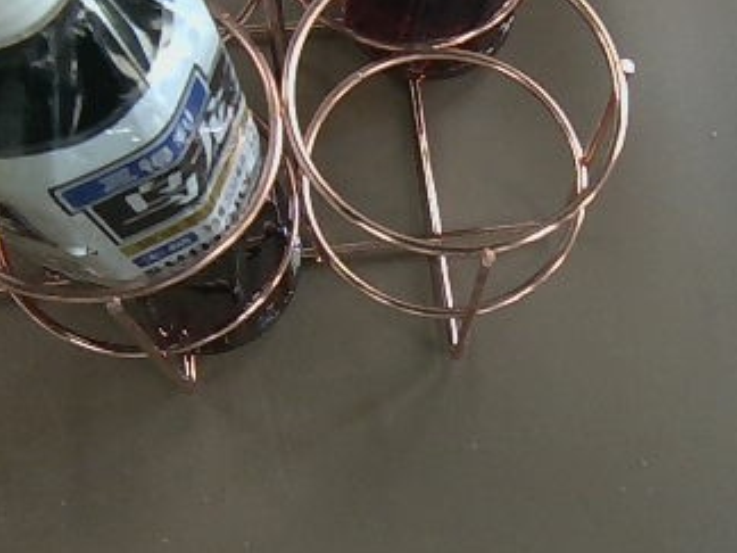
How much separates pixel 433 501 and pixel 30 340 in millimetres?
144

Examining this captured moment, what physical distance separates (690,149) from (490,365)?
11.4 cm

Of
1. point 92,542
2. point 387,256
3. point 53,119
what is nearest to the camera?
point 53,119

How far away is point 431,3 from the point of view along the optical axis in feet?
1.112

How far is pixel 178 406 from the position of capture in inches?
14.16

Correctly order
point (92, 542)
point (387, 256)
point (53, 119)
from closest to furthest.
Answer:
point (53, 119) → point (92, 542) → point (387, 256)

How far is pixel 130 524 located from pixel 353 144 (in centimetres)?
15.1

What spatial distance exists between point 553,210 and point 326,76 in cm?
9.7

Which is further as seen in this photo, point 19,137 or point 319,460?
point 319,460

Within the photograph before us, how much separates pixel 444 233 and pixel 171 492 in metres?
0.127

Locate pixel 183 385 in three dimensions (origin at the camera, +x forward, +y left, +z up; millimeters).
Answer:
(361, 61, -36)

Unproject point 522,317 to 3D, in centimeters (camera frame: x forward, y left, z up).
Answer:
(36.8, -5.4, -1.4)

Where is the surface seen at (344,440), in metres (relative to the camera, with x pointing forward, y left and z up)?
(0.356, 0.008, -0.055)

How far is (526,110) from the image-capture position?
391mm

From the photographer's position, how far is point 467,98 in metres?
0.393

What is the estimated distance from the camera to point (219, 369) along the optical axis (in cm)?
36.3

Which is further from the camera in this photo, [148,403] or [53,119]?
[148,403]

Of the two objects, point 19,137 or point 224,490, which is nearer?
point 19,137

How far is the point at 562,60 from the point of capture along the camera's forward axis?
0.397 metres

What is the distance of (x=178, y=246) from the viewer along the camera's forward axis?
0.246 m

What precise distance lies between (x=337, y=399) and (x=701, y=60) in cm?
19.0

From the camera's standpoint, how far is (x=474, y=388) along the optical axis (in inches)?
14.21

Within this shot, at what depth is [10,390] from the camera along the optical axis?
361 millimetres
